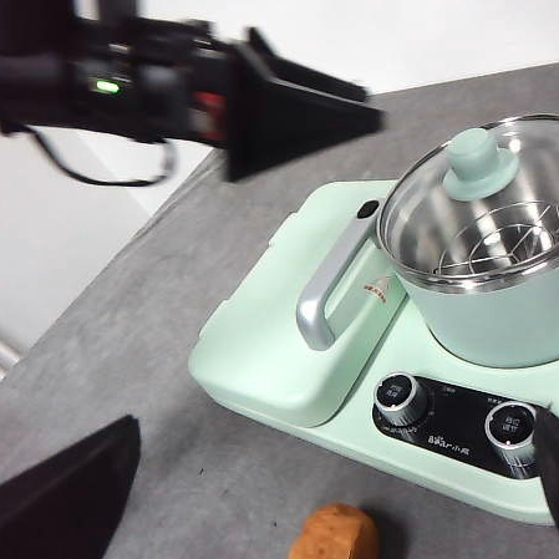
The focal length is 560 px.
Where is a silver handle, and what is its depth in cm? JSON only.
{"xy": [310, 310], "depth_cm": 42.3}
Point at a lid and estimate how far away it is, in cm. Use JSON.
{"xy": [509, 198], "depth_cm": 38.1}
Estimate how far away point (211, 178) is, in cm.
102.0
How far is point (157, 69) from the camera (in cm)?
28.2
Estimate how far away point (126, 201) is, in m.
1.679
